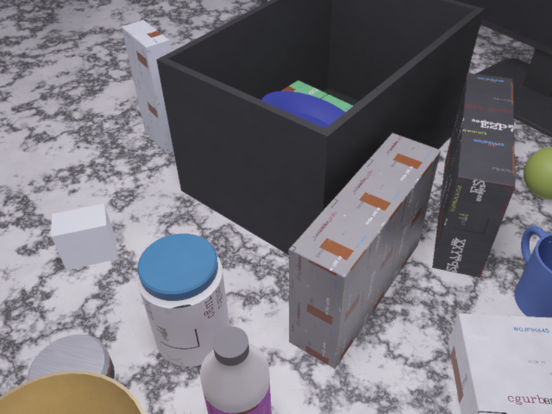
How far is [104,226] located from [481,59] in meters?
0.823

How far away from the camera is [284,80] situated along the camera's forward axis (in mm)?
897

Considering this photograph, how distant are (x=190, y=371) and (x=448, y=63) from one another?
0.525 m

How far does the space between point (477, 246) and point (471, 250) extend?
0.035 ft

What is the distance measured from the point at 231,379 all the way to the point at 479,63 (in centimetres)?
88.4

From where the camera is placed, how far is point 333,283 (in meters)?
0.508

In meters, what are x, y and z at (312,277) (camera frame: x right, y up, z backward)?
(0.035, -0.068, -0.523)

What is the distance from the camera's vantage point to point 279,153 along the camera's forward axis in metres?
0.618

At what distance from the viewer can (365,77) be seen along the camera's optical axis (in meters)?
0.950

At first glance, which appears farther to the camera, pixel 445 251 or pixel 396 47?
pixel 396 47

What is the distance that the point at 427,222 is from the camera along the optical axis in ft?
2.521

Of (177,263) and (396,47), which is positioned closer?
(177,263)

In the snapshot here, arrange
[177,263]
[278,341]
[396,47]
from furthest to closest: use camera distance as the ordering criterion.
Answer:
1. [396,47]
2. [278,341]
3. [177,263]

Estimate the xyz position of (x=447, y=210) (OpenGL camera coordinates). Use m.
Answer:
(0.205, -0.004, -0.650)

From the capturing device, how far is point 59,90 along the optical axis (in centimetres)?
104.1

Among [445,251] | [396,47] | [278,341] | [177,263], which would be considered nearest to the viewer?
[177,263]

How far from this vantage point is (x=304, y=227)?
26.31 inches

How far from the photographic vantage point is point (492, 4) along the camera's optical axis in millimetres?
974

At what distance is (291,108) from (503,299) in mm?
381

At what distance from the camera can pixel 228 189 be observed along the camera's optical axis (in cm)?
73.3

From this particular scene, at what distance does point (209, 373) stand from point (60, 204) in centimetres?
45.4

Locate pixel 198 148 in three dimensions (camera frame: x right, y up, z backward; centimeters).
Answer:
(-10.3, 7.8, -72.5)
